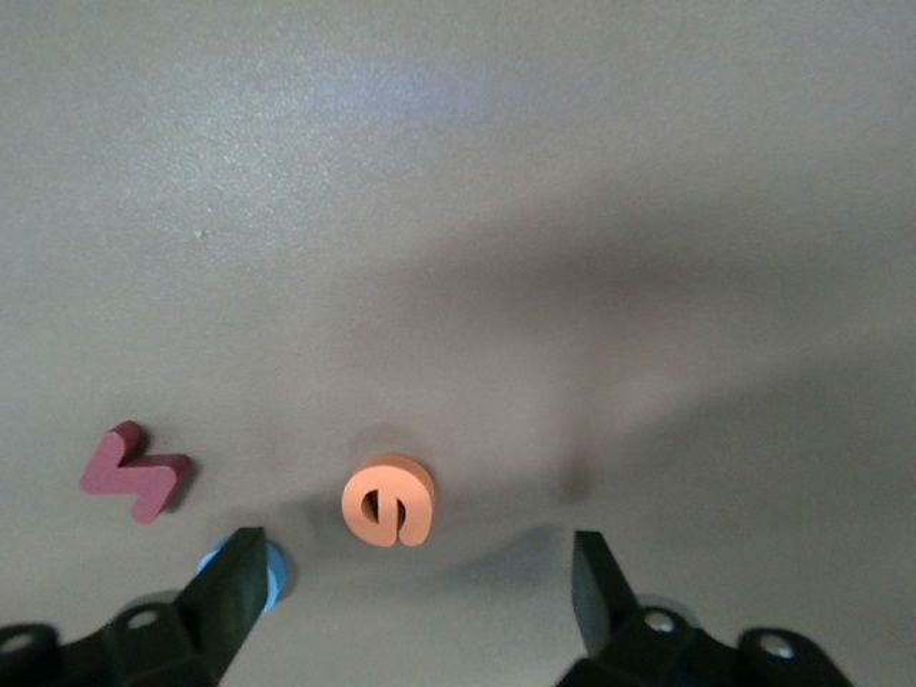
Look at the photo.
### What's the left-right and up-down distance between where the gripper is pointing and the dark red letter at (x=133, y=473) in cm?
8.3 cm to the left, 2.4 cm up.

